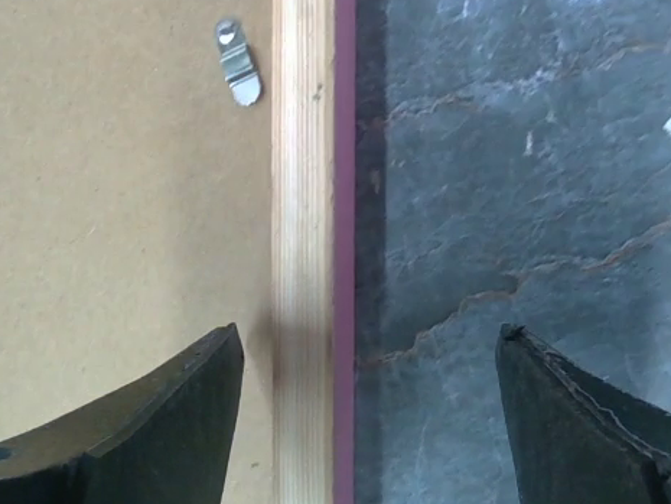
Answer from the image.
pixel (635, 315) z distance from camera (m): 0.145
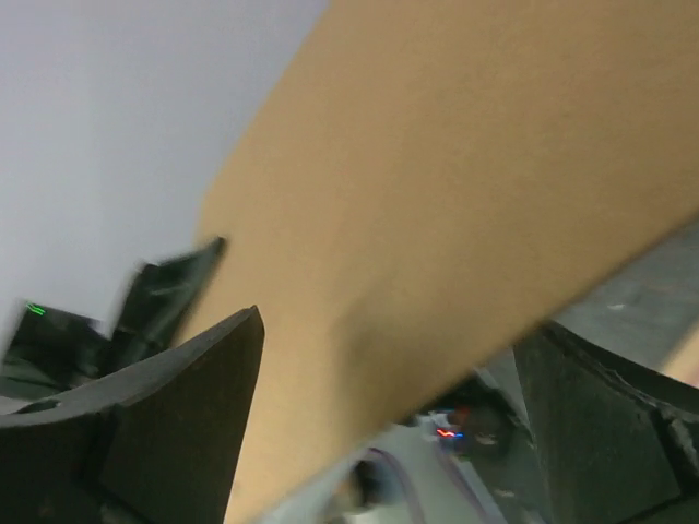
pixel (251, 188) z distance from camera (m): 0.292
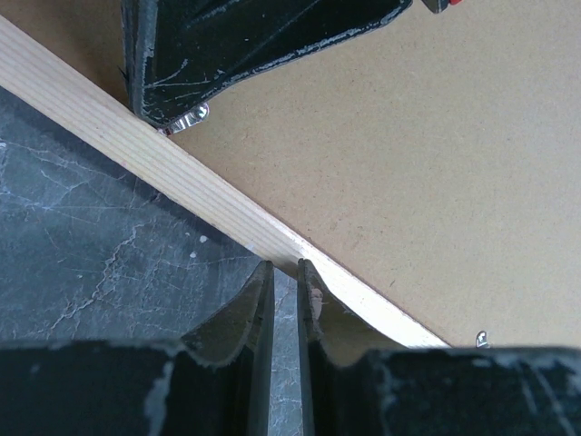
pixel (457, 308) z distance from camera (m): 0.210
